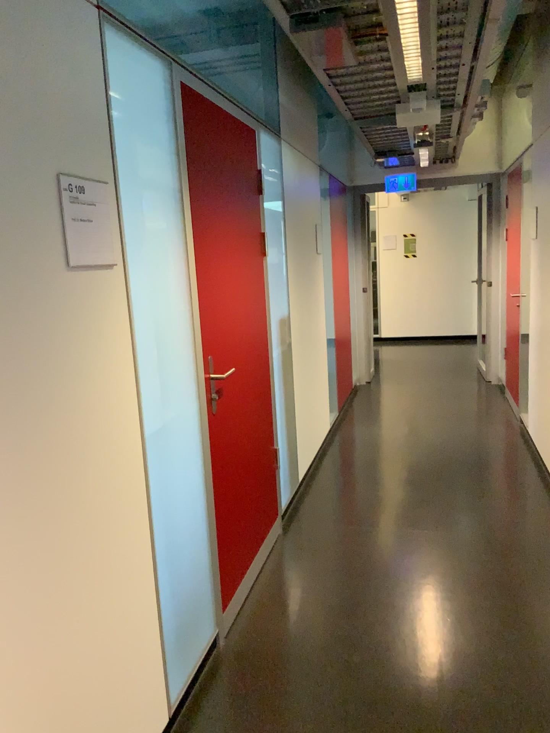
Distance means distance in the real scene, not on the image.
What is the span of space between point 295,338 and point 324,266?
1266mm

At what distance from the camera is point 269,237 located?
3.34m

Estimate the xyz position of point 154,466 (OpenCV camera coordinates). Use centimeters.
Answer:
(-36, 33, 185)

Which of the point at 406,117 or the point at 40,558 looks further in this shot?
the point at 406,117

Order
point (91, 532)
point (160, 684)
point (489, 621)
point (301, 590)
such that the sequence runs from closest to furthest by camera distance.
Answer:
point (91, 532) → point (160, 684) → point (489, 621) → point (301, 590)

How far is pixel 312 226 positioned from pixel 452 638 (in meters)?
2.92

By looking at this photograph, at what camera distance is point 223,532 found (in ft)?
8.07

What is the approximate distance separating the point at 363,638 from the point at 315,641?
0.19m

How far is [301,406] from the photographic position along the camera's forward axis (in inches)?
157

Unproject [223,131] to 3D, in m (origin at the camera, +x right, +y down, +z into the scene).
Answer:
(-0.21, -0.95, 2.57)

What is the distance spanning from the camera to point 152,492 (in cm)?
182

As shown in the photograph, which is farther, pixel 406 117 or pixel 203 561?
pixel 406 117

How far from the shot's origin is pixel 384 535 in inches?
128

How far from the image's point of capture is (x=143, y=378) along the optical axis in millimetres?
1815

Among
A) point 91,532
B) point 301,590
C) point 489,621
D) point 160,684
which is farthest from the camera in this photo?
point 301,590

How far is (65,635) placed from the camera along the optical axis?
54.9 inches

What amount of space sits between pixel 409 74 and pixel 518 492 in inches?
92.5

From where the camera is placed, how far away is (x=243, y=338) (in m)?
2.81

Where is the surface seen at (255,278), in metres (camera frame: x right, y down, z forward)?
(-0.09, -0.39, 3.00)

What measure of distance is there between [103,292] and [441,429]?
3.91 metres

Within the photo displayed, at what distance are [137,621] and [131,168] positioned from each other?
1300mm

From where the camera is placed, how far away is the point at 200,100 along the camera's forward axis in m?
2.30

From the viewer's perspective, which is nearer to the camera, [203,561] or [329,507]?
[203,561]
